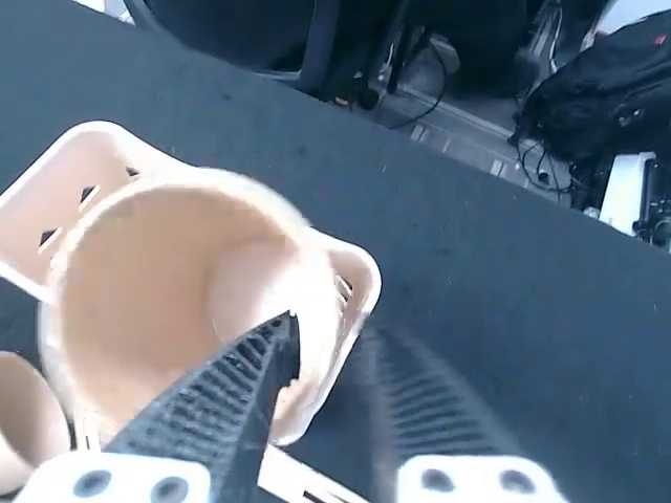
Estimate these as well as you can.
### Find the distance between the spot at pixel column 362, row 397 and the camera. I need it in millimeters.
Roughly 314mm.

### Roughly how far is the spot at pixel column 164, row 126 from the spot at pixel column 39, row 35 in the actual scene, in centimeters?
Roughly 15cm.

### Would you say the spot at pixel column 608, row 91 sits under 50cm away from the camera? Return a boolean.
False

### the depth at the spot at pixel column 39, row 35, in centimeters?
Roughly 41cm.

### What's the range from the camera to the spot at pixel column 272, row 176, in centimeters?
Roughly 38cm.

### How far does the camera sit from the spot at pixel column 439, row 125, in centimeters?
Roughly 127cm.

